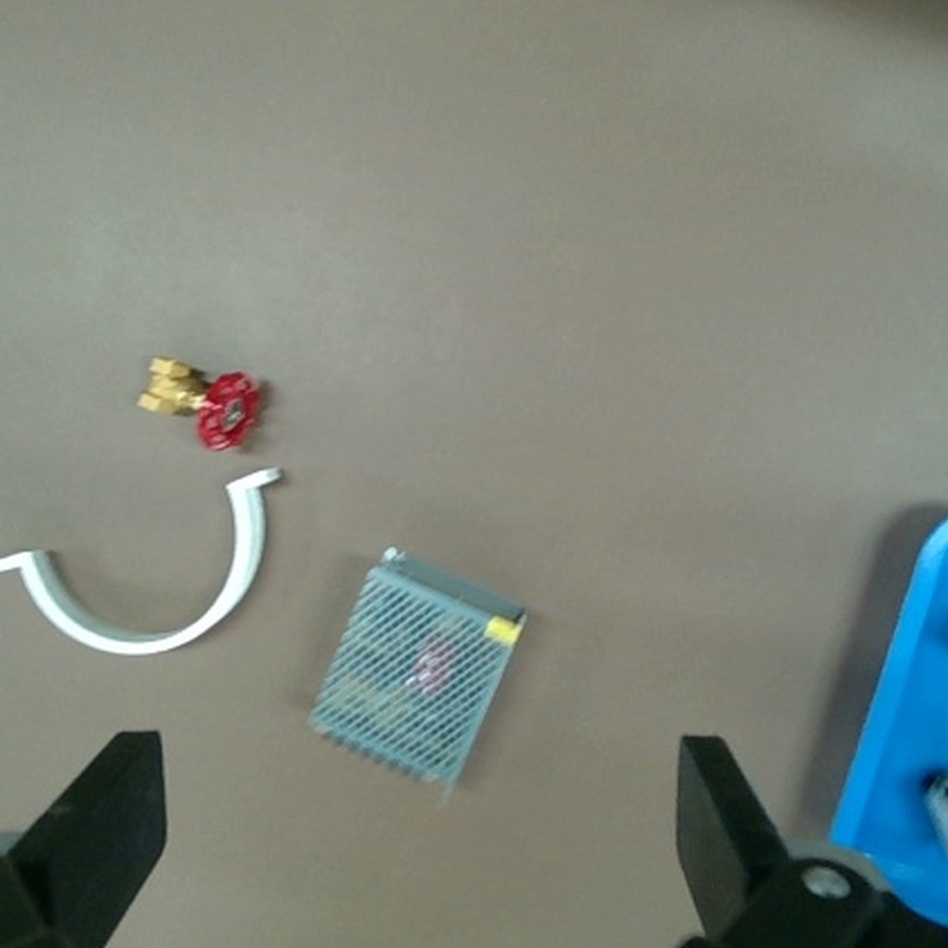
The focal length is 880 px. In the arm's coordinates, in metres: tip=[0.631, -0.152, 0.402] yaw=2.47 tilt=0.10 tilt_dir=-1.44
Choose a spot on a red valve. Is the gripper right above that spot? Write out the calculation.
Red valve: at (219, 408)
Where the gripper would land: (508, 537)
Error right in the image ≈ -0.174 m
Error up in the image ≈ 0.088 m
Image right, in the arm's axes = (cos(yaw), sin(yaw)) = (cos(2.47), sin(2.47)) = (-0.783, 0.622)
Image up, in the arm's axes = (-sin(yaw), cos(yaw)) = (-0.622, -0.783)
Move = error right × image right + error up × image up = -0.174 × (-0.783, 0.622) + 0.088 × (-0.622, -0.783) = (0.082, -0.177) m
Target = tip + move = (0.631, -0.152) + (0.082, -0.177) = (0.713, -0.329) m
Distance to move = √(0.082² + (-0.177)²) = 0.195 m
Lined up (within 0.02 m)? 0.195 ≥ 0.02, so no
